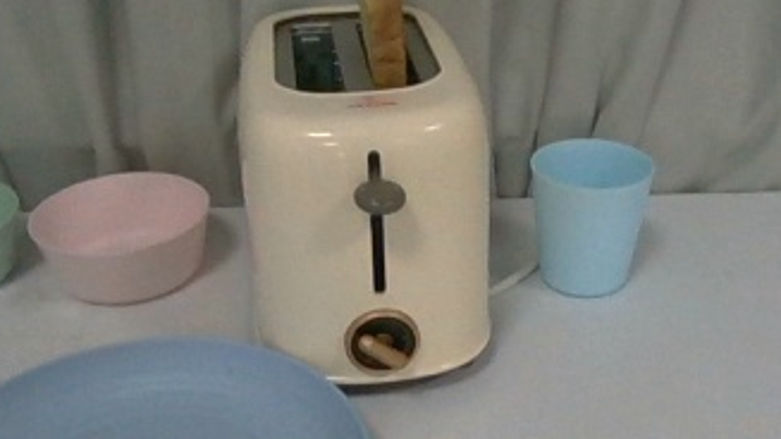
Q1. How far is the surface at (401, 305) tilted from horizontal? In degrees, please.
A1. 83°

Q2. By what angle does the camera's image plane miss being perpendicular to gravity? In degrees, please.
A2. 62°

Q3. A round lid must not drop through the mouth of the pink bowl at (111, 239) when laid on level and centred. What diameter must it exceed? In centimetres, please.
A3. 10.5 cm

